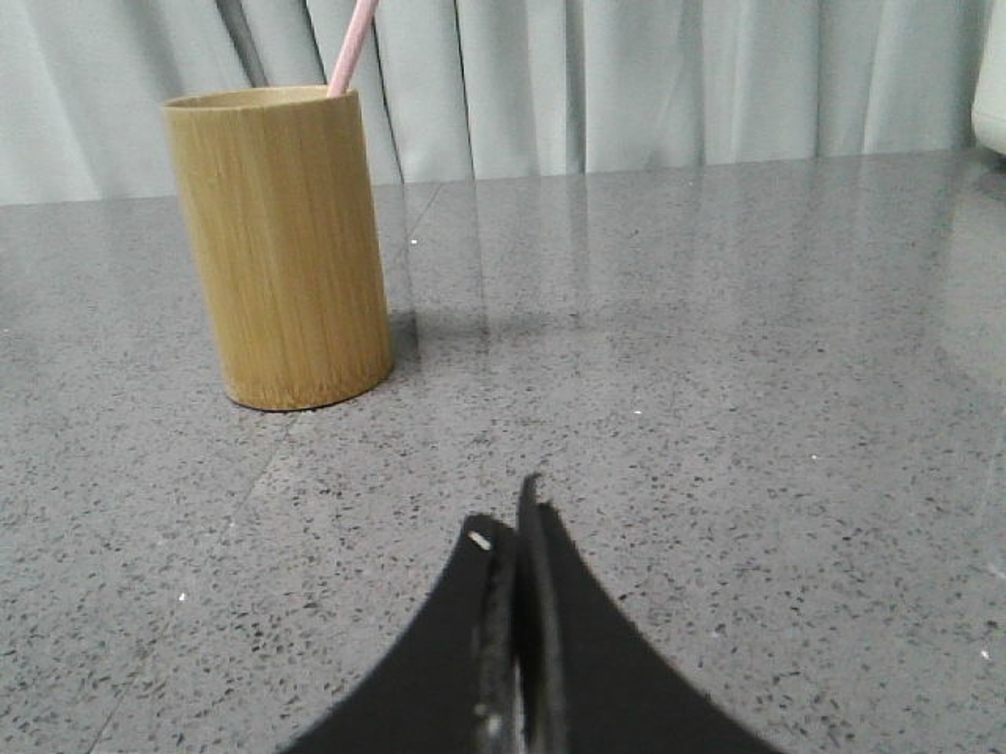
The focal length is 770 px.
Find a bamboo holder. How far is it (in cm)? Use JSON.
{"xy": [283, 248], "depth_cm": 31.6}
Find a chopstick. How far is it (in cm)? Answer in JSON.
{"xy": [354, 44], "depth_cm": 31.3}
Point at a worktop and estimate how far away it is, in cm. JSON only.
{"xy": [756, 363], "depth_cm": 35.6}
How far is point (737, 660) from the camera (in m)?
0.202
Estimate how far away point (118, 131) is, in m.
0.761
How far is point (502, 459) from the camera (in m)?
0.298
